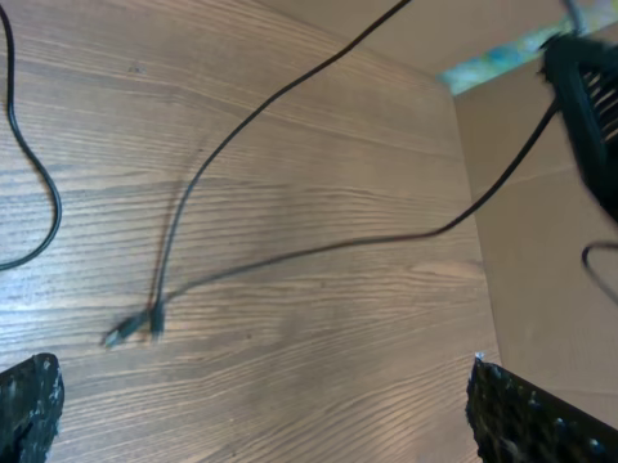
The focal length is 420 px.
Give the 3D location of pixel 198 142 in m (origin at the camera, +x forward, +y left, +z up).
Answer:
(0.463, 0.125, 0.101)

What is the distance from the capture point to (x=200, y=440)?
0.40m

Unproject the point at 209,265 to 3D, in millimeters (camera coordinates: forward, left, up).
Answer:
(444, 108, -37)

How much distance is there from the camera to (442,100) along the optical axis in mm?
883

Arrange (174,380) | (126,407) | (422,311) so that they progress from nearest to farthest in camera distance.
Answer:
(126,407)
(174,380)
(422,311)

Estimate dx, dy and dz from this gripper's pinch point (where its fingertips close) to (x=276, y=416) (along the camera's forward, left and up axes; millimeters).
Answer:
(373, 28, -174)

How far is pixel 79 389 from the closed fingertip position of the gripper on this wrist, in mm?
320

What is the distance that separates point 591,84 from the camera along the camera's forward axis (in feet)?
0.71

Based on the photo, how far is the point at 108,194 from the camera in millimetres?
382

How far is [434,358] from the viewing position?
0.70m

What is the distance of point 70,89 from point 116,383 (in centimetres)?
27.7

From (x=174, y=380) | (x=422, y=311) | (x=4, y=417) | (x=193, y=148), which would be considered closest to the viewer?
(x=4, y=417)

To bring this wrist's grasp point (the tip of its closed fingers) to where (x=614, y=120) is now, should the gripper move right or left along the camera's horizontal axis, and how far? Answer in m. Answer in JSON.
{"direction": "right", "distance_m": 0.155}

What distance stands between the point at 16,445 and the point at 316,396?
471mm

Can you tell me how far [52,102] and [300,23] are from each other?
39.2cm

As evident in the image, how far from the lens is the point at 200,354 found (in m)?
0.42

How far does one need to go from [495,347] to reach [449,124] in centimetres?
45.5

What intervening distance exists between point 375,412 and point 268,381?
19.2 centimetres

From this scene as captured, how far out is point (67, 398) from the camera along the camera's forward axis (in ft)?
1.08

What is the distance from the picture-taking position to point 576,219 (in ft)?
2.51

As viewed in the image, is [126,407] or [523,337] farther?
[523,337]

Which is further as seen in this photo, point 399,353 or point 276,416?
point 399,353

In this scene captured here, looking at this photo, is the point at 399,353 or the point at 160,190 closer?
the point at 160,190

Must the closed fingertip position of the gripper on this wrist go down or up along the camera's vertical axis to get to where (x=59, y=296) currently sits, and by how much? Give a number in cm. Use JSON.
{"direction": "down", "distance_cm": 2.2}

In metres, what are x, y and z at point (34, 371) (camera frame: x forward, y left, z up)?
(0.080, 0.056, -0.028)

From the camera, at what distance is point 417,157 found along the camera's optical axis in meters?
0.77

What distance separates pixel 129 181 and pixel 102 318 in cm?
13.3
